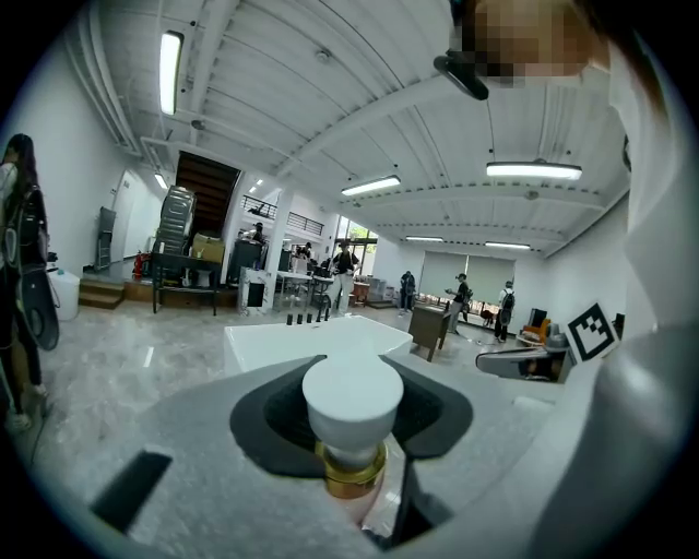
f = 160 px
1. How far would I have to move to get from point (419, 155) to the white bathtub at (279, 344) in a straight line? A rough figure will do.
9 ft
2. Camera-wise, point (293, 127) or the white bathtub at (279, 344), which is closer?
The white bathtub at (279, 344)
3. How far does point (360, 141) lie from the point of view of this shot? A rough figure will do.
6 ft
4. Would point (407, 193) be farther from the viewpoint than point (419, 155)?
Yep
5. Please report the distance between the lens and point (388, 193). A rough figure will do.
11 ft
6. Depth ordering question: point (468, 153) in front of point (235, 271) relative to the camera?
Yep
7. need distance point (360, 141) to point (235, 271)
A rough figure will do.
11 ft
